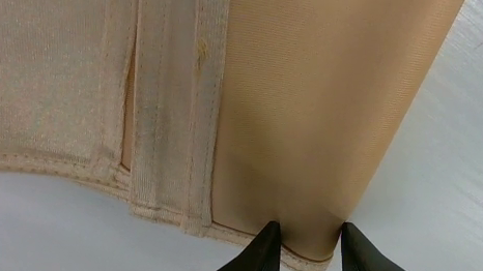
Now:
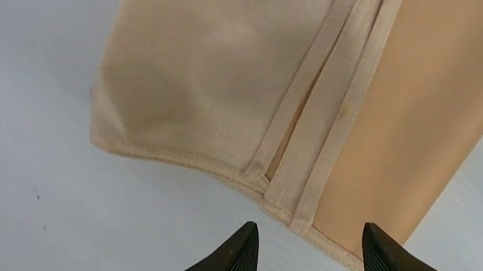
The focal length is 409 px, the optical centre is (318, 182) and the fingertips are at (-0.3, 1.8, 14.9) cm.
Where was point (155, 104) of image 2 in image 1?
out of view
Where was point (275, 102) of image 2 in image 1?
[92, 47]
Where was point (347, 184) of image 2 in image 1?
[247, 159]
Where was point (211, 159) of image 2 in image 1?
[33, 152]
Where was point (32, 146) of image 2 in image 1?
out of view
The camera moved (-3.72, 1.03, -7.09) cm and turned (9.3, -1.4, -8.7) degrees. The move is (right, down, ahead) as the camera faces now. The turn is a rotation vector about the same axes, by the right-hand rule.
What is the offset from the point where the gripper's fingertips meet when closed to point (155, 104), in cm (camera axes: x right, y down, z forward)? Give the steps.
In image 1: out of view, so can't triangulate
Estimated depth ≈ 20.1 cm
Right of the camera = (x - centre x) * depth / focal length = (155 - 318) * 20.1 / 409 = -8.0 cm
Down from the camera = (y - centre y) * depth / focal length = (104 - 182) * 20.1 / 409 = -3.8 cm
From the fingertips = (right, down, depth) - fingertips = (-8.0, -3.8, 20.1) - (-0.3, 1.8, 14.9) = (-7.7, -5.6, 5.2) cm
Between the fingers? no
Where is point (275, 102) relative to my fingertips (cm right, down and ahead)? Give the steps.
In image 1: (92, 47)
Lens distortion: small
Corrected for the turn = (92, 47) rotated by (-9.3, 1.4, 8.7) degrees = (131, 89)
Shift in x = 131 - 275 = -144 px
Pixels from centre = 131 - 318 = -187 px
Depth = (focal length * move right - pixels from centre * move ahead) / shift = (409 * (-3.72) - (-187) * (-7.09)) / (-144) = (-1521.48 - 1325.83) / (-144) = -2847.31 / (-144) = 19.8 cm
Right of the camera = (x - centre x) * depth / focal length = (275 - 318) * 19.8 / 409 = -2.1 cm
Down from the camera = (y - centre y) * depth / focal length = (102 - 182) * 19.8 / 409 = -3.9 cm
From the fingertips = (right, down, depth) - fingertips = (-2.1, -3.9, 19.8) - (-0.3, 1.8, 14.9) = (-1.8, -5.7, 4.9) cm
Between the fingers? no
